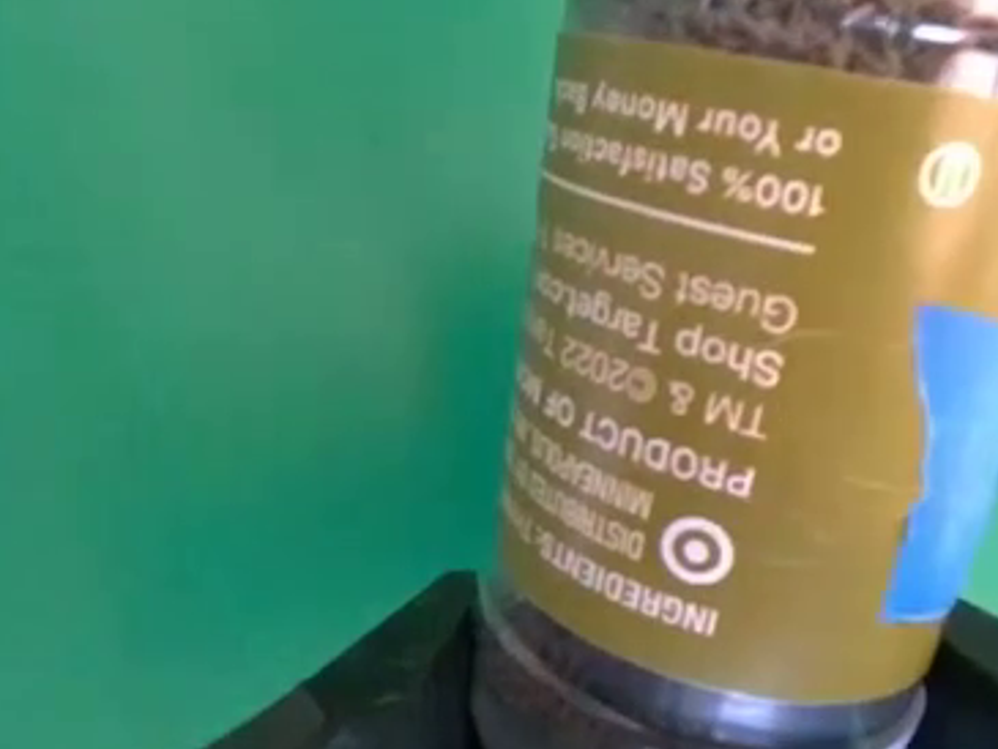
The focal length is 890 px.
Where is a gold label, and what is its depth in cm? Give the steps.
Location: (818, 225)
Opposite edges: (744, 689), (846, 74)
Span in pixels = √((846 − 744)² + (689 − 74)²) = 623 px
Actual span ≈ 5.0 cm
Distance from the camera = focal length × actual span ÷ span in pixels = 890 × 5.0 ÷ 623 = 7.1 cm
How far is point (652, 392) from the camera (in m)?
0.074
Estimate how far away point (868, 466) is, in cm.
7.2
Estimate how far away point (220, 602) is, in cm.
15.1
